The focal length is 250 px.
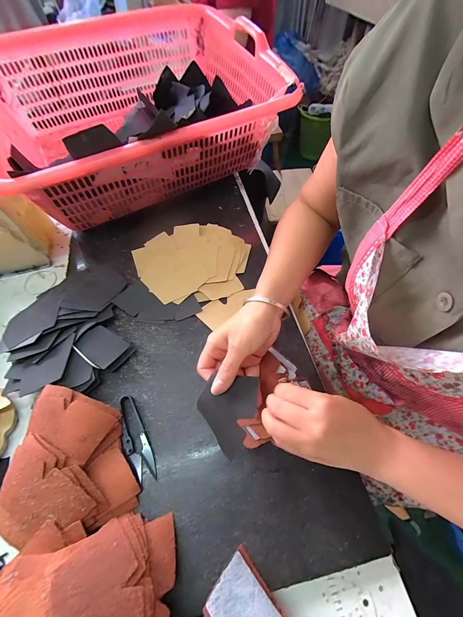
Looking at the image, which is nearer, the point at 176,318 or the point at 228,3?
the point at 176,318

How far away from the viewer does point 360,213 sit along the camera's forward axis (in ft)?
0.882

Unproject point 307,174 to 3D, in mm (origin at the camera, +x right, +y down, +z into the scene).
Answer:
(313, -551, 1048)

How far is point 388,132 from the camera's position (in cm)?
20.3

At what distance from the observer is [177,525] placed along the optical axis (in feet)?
0.849

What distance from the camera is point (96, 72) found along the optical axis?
552 millimetres

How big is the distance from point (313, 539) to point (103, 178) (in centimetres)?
53.0

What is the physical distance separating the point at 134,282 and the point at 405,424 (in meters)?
0.431

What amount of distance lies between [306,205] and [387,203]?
152 millimetres

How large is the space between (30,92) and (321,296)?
0.735 metres

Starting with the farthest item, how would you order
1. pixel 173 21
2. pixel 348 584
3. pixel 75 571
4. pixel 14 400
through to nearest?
pixel 173 21 > pixel 14 400 > pixel 348 584 > pixel 75 571

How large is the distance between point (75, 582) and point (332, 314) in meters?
0.401

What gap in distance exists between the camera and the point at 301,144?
5.442 feet

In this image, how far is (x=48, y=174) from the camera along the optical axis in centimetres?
34.0

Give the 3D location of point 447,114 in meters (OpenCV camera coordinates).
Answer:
(0.147, -0.132, 0.173)

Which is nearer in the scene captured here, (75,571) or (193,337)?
(75,571)

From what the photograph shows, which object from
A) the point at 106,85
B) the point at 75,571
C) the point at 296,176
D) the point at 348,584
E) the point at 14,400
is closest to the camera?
the point at 75,571

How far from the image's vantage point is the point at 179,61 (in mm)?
587

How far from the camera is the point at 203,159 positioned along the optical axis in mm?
451

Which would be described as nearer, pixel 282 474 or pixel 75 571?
pixel 75 571

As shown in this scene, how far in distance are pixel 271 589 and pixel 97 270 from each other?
460mm

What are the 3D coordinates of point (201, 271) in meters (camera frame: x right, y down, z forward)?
(-0.048, -0.060, 0.411)

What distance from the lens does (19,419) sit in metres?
0.334
